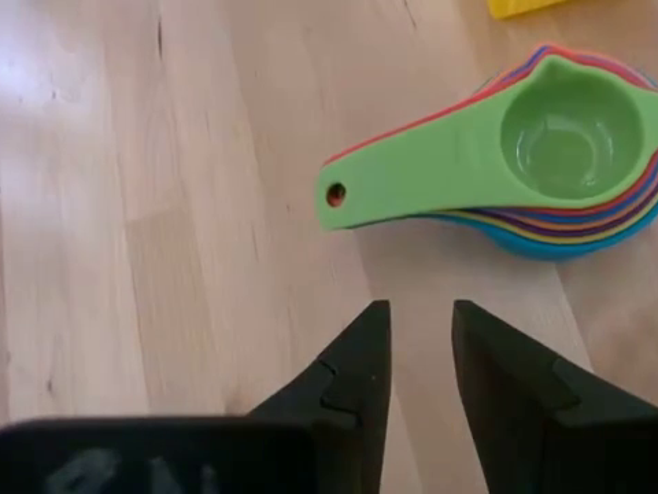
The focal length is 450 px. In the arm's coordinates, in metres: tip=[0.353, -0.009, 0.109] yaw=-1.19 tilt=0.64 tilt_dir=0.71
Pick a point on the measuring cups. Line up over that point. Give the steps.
Measuring cups: pixel (550, 144)
Going straight down, the gripper lands at: (461, 342)
Offset right in the image: about 0.041 m
Offset up in the image: about 0.072 m
Image right, in the arm's axes = (cos(yaw), sin(yaw)) = (cos(-1.19), sin(-1.19)) = (0.372, -0.928)
Image up, in the arm's axes = (-sin(yaw), cos(yaw)) = (0.928, 0.372)
Move = offset right * image right + offset up * image up = 0.041 * (0.372, -0.928) + 0.072 * (0.928, 0.372) = (0.082, -0.011) m
New position = tip + move = (0.353, -0.009) + (0.082, -0.011) = (0.435, -0.020) m
Distance to move = sqrt(0.082^2 + (-0.011)^2) = 0.083 m
Lined up to begin with (within 0.02 m)? 0.083 >= 0.02, so no
